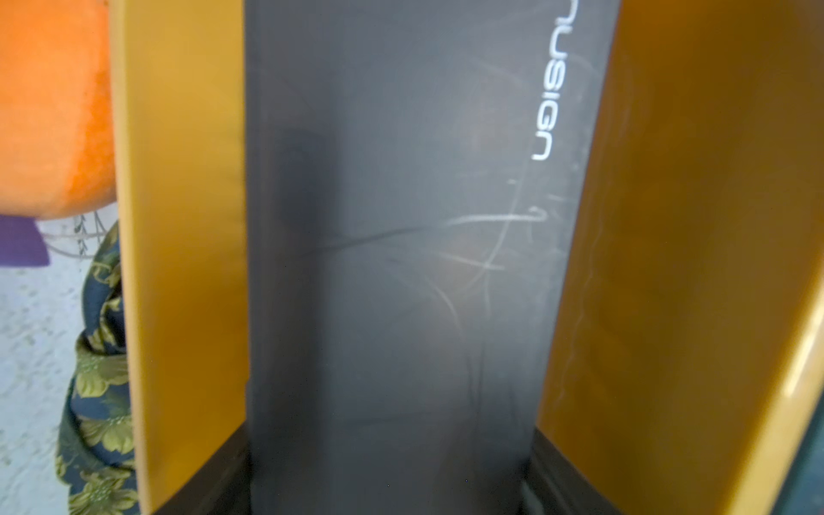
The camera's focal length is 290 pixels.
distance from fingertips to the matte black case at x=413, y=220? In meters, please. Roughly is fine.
Around 0.07 m
